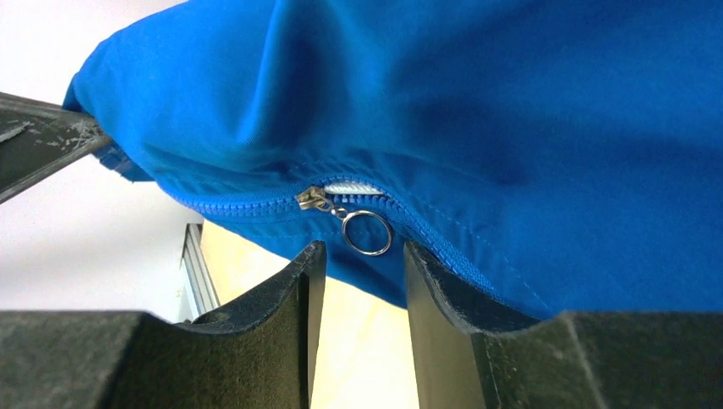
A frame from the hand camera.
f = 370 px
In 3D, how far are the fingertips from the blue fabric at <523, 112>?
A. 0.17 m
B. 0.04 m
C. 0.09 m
C
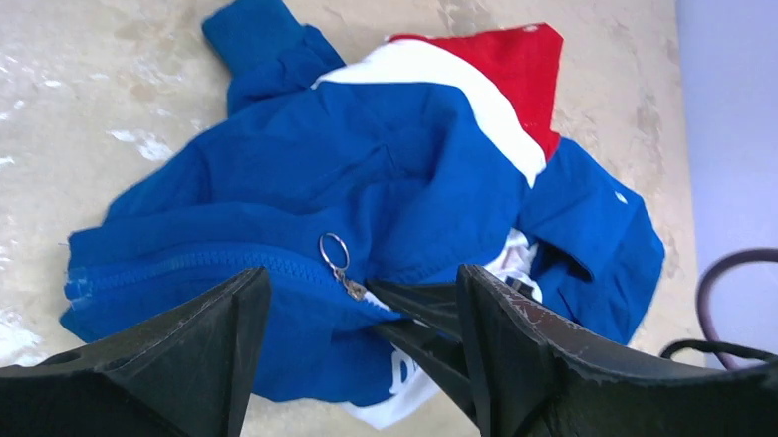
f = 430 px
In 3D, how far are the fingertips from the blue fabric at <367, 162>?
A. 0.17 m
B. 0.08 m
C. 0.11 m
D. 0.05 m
C
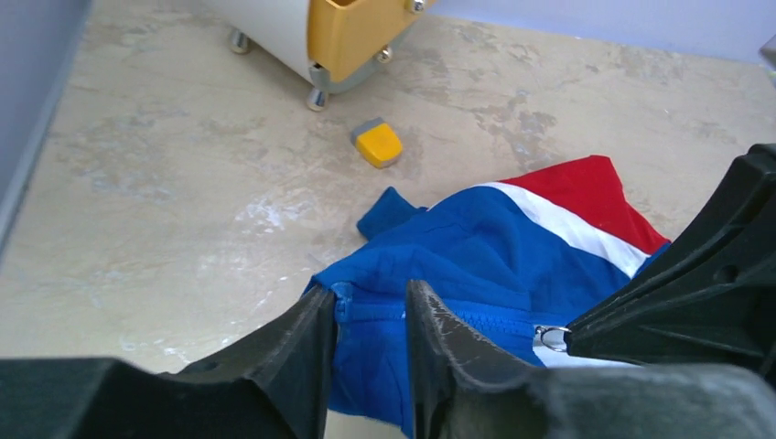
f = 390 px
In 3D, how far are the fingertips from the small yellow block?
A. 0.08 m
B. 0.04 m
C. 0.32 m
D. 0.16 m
C
